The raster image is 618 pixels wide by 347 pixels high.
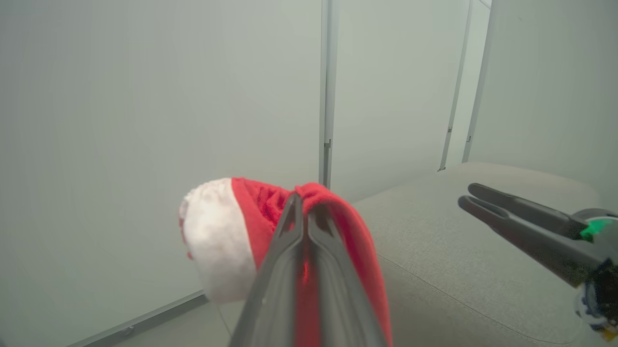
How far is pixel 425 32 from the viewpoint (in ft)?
3.383

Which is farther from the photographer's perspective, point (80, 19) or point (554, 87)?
point (554, 87)

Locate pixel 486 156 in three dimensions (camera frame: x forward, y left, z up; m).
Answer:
(1.249, -0.963, 0.060)

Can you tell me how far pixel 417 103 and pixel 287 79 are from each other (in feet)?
2.427

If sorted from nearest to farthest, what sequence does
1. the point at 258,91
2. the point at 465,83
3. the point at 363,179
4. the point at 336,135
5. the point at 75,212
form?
the point at 75,212, the point at 258,91, the point at 336,135, the point at 363,179, the point at 465,83

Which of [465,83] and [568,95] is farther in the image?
[465,83]

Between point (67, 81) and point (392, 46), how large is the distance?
98.9 centimetres

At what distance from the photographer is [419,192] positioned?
720 millimetres

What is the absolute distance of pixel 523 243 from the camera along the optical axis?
0.148 metres

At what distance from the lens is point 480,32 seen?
1.188 meters

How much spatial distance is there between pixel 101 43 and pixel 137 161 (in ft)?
0.807

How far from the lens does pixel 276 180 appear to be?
0.794 metres

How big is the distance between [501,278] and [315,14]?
79.2cm

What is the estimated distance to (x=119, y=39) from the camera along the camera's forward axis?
0.449m

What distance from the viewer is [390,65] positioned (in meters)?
0.958

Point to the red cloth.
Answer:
(256, 211)

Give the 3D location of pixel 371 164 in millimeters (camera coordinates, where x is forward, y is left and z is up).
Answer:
(1089, -290, 13)

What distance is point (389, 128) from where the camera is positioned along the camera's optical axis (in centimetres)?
108.4
